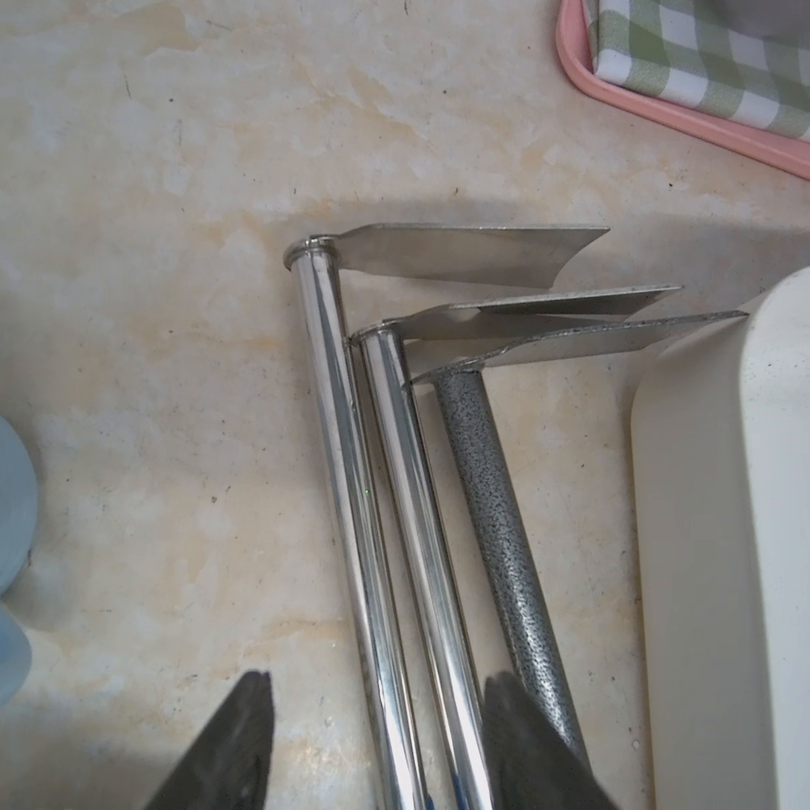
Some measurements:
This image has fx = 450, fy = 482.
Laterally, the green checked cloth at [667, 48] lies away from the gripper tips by 17.3 centimetres right.
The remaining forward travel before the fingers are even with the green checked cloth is 25.4 centimetres.
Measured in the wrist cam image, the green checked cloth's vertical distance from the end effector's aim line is 14.7 centimetres up.
